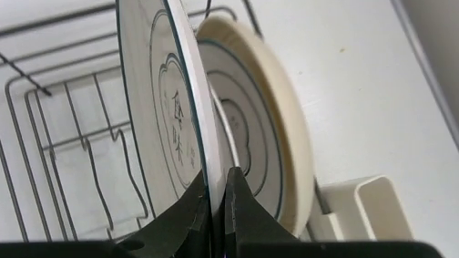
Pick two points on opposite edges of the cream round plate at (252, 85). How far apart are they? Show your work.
True size: about 15.3 cm
Opposite edges: (227, 19), (303, 227)
Apparent size = sqrt((303 - 227)^2 + (227 - 19)^2) = 221 px
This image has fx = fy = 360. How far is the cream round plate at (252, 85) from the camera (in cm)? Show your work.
Distance from the camera = focal length * true size / apparent size = 360 * 15.3 / 221 = 24.9 cm
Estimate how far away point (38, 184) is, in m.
0.373
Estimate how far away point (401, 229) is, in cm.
29.6
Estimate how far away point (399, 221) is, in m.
0.296
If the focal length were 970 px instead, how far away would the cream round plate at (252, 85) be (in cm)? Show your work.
Distance from the camera = focal length * true size / apparent size = 970 * 15.3 / 221 = 67.2 cm
